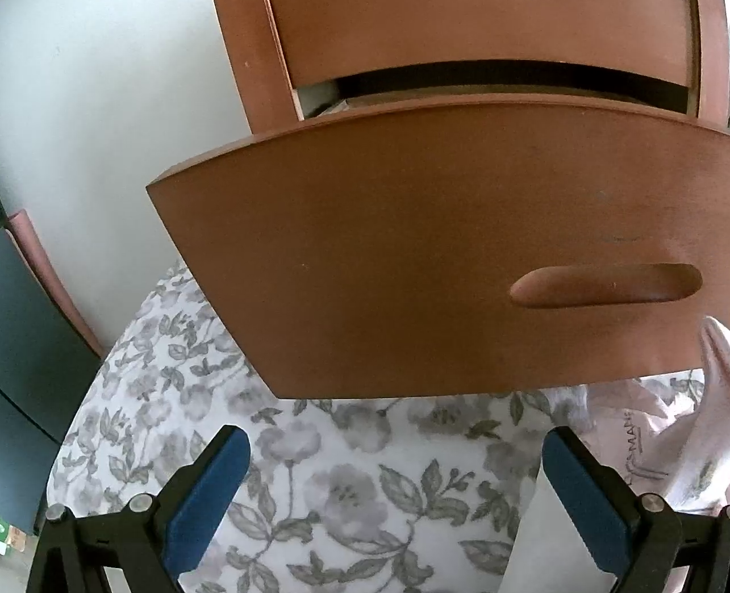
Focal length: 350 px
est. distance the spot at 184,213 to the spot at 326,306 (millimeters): 67
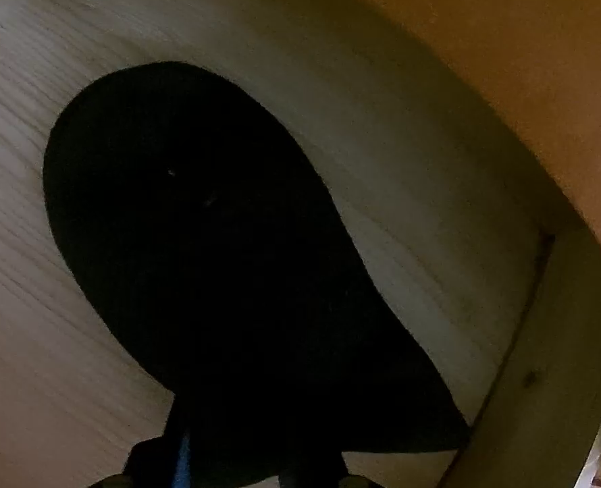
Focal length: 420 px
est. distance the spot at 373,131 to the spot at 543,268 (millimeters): 107
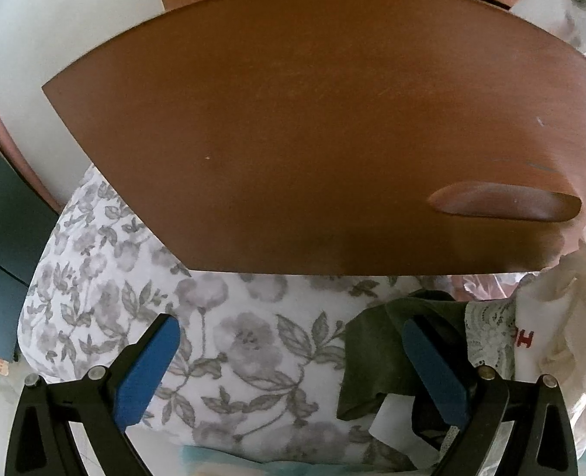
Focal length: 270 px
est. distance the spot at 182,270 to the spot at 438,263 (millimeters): 287
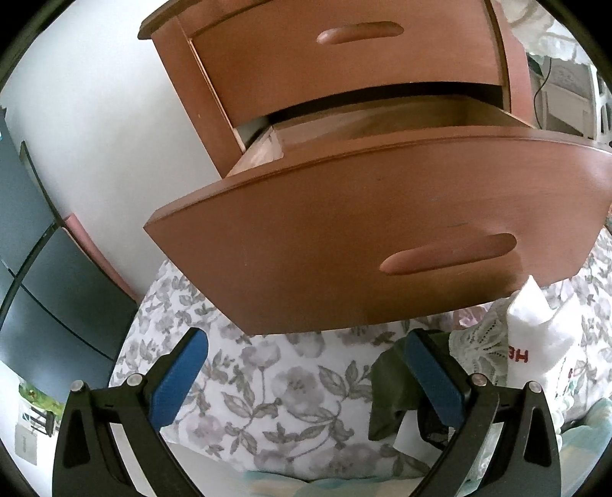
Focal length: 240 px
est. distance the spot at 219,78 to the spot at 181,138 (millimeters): 550
